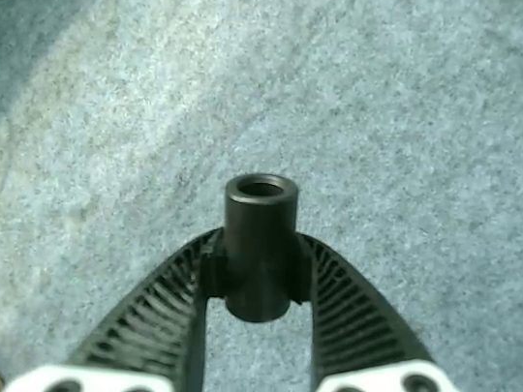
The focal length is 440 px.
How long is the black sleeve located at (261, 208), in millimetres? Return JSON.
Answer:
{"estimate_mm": 39}
